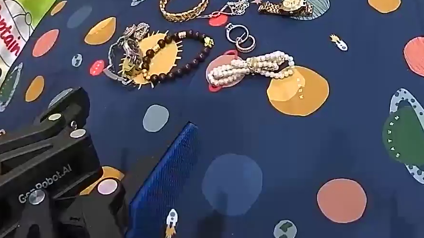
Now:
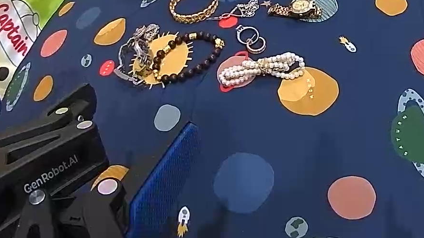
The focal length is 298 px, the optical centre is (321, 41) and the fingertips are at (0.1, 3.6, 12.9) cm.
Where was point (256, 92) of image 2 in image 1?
[245, 92]
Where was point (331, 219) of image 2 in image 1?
[320, 222]
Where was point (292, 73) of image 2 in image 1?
[282, 72]
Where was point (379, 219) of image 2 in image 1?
[370, 222]
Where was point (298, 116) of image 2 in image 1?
[288, 117]
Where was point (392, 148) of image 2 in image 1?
[384, 150]
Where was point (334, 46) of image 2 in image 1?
[325, 44]
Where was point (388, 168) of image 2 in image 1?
[380, 170]
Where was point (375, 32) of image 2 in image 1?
[368, 30]
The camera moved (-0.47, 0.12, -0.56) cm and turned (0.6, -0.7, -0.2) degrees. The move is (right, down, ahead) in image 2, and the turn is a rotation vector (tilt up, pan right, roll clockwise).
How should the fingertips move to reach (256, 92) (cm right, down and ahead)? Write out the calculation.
Same point in image 1: (245, 92)
Lens distortion: small
Without the rotation = (245, 92) rotated by (-0.6, 0.7, 0.2) degrees = (249, 95)
Parallax in x = 249 - 256 = -7 px, too small to triangulate
Estimated depth ≈ 22.9 cm
Right of the camera = (x - centre x) · depth / focal length = (256 - 321) · 22.9 / 298 = -5.0 cm
Down from the camera = (y - centre y) · depth / focal length = (92 - 41) · 22.9 / 298 = 3.9 cm
Offset = (right, down, depth) - fingertips = (-5.0, 3.9, 22.9) - (0.1, 3.6, 12.9) = (-5.1, 0.3, 10.0) cm
If I closed now, would that point be between the fingertips? no
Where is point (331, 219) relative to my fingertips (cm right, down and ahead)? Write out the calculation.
Same point in image 1: (320, 222)
Lens distortion: too large to triangulate
Estimated depth ≈ 16.1 cm
Right of the camera ≈ 0.6 cm
Down from the camera ≈ 11.1 cm
Offset = (right, down, depth) - fingertips = (0.6, 11.1, 16.1) - (0.1, 3.6, 12.9) = (0.5, 7.5, 3.2) cm
If I closed now, would that point be between the fingertips? no
